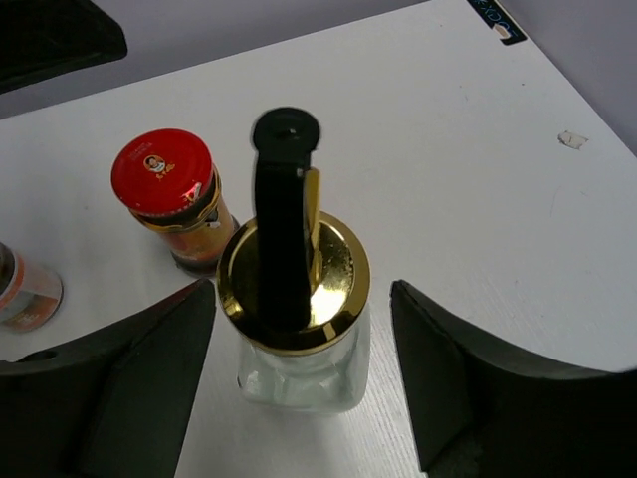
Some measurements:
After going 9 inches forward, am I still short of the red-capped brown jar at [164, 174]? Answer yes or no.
No
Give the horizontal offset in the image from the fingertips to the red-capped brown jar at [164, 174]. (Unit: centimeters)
Maybe 9.3 centimeters to the left.
